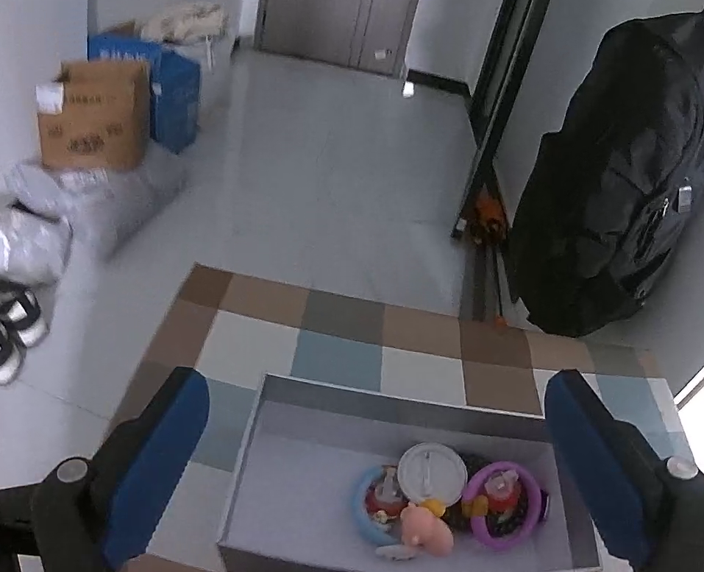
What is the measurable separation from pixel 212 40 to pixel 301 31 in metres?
1.153

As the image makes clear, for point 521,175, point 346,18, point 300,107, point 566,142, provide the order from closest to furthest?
point 566,142 → point 521,175 → point 300,107 → point 346,18

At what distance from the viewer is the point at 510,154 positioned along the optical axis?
4.118 feet

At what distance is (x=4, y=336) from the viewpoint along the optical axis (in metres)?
0.607

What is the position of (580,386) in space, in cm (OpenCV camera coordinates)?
(5.3, 2.4, 9.4)

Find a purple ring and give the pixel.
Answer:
(504, 504)

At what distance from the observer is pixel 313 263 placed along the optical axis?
3.389 feet

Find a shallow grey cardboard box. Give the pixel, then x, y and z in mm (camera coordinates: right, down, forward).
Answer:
[412,560], at (31, 151, 214)

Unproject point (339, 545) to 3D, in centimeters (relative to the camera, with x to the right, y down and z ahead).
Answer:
(-0.8, 14.0, 21.6)

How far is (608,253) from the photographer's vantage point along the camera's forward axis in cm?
47.7

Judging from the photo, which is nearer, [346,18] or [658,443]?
[658,443]

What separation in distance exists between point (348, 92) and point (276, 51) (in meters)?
0.629

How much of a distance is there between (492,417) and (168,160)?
1.078 meters

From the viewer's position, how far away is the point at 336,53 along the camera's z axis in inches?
86.85

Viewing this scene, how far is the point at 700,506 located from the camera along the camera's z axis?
53mm

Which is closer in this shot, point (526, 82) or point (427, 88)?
point (526, 82)

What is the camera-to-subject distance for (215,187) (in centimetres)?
117.9

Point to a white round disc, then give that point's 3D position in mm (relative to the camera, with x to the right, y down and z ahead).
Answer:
(431,474), at (44, 107, 238)

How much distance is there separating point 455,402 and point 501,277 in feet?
2.724

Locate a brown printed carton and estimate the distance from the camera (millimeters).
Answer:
(95,118), 840 millimeters

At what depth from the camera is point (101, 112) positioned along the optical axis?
0.835m
